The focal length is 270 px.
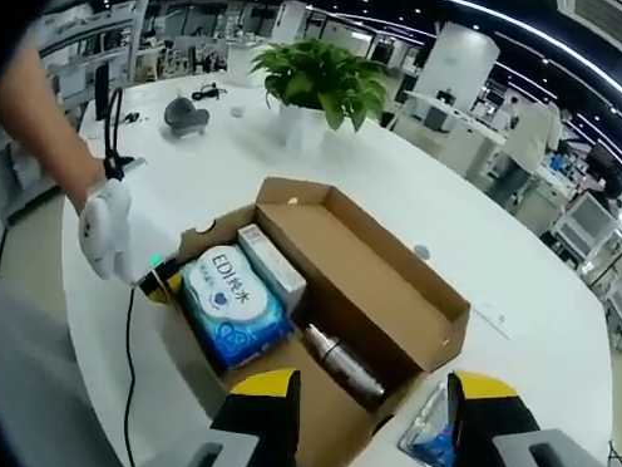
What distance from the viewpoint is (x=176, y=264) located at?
265mm

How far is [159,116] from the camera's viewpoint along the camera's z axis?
75.6 centimetres

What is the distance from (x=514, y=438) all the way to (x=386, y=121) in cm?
394.0

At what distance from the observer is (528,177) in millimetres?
1980

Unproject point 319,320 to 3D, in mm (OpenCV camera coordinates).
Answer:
(8, 104, 305)

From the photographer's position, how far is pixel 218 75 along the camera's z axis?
1.340m

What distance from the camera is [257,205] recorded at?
339mm

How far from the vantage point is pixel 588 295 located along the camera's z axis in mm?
526

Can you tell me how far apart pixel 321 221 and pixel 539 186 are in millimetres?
2873

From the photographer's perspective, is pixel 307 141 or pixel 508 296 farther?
pixel 307 141

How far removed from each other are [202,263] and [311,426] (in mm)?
219

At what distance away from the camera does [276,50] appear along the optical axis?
558 mm

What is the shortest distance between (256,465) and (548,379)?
1.802ft

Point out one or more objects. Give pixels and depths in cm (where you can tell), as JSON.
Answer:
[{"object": "slim white carton", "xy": [267, 269], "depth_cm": 30.3}, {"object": "black cable", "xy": [131, 364]}, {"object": "metal bottle", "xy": [344, 367], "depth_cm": 26.3}, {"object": "potted plant", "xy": [321, 73], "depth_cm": 54.7}, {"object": "brown shoe box", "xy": [379, 306], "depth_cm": 27.6}, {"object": "blue packet", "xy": [434, 433], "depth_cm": 19.5}]

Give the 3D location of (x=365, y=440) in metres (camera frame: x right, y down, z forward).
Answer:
(0.036, 0.169, 0.166)

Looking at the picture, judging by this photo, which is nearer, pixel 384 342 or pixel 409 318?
pixel 384 342

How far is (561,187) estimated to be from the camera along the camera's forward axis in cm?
196.6

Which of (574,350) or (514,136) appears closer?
(574,350)
